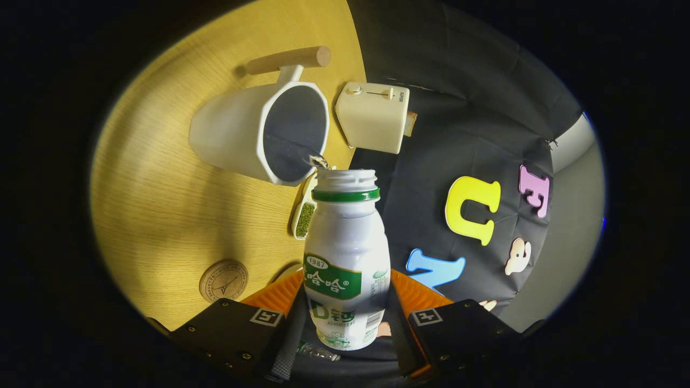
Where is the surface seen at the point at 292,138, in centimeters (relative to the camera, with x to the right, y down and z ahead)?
(-4.3, -5.4, 12.1)

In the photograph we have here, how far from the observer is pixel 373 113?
32.8 cm

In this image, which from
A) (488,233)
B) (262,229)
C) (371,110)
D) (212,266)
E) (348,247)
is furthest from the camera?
(488,233)

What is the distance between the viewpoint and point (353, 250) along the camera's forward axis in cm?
8.4

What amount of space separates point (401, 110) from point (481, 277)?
0.895 meters

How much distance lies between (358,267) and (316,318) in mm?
69

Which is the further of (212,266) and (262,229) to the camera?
(262,229)

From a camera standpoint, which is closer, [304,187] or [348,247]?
[348,247]

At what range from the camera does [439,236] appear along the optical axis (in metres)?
0.658

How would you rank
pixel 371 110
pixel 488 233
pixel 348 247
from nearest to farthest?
pixel 348 247 → pixel 371 110 → pixel 488 233

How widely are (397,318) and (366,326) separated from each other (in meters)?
0.037

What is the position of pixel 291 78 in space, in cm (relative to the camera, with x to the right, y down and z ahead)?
(-3.4, -8.2, 7.5)

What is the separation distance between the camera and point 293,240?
0.387 meters

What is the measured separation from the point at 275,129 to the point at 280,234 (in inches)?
10.06

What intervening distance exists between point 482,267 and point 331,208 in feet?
2.997

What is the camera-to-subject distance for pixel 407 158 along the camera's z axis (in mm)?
711

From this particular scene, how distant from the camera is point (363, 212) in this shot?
8.8 centimetres

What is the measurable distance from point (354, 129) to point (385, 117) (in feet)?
0.318

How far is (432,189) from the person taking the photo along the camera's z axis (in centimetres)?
68.5

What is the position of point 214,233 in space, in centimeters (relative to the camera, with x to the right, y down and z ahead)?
(-14.9, 4.1, 15.0)

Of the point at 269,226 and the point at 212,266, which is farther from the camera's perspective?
the point at 269,226

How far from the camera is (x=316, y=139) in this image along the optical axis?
0.120 meters

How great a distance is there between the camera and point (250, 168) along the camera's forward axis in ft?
0.277
